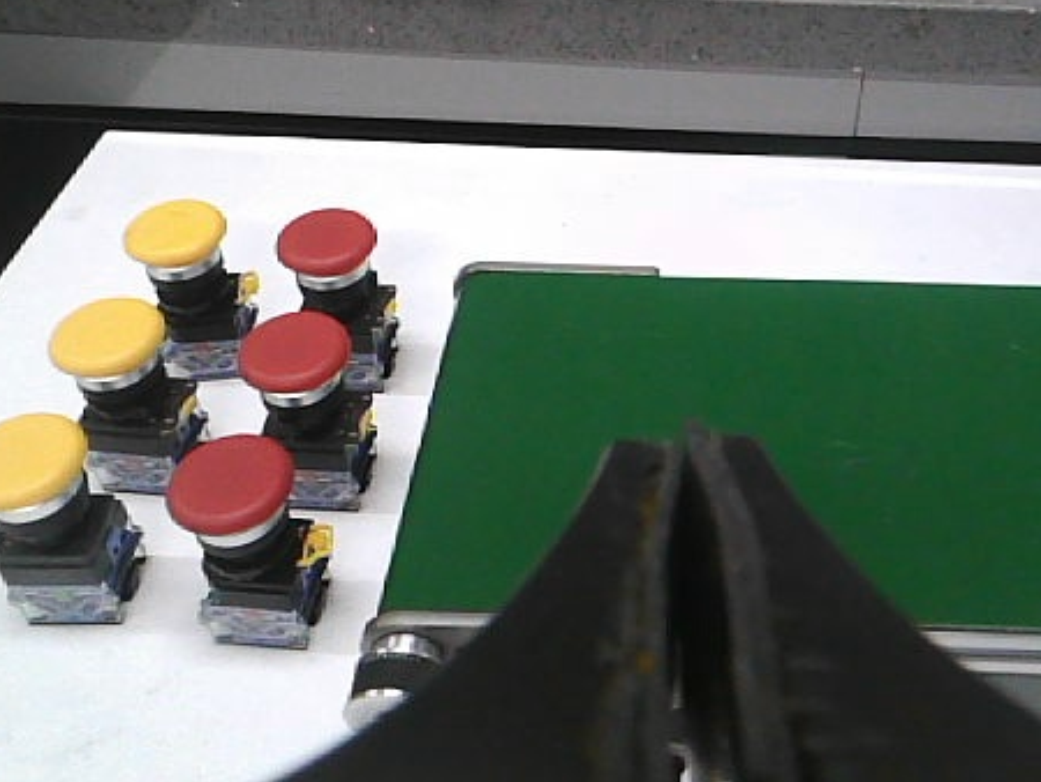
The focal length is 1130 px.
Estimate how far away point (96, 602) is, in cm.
39.1
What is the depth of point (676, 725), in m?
0.113
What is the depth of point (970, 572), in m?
0.341
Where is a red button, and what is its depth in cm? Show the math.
Position in the image: (234, 482)
Opposite edges: (170, 485), (290, 485)
Size in the image = 290 - 170 = 120 px
Actual size ≈ 3.7 cm
Distance = focal length · actual size / size in the image = 1130 · 3.7 / 120 = 34.8 cm
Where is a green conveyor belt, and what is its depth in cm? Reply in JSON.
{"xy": [1039, 459], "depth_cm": 37.4}
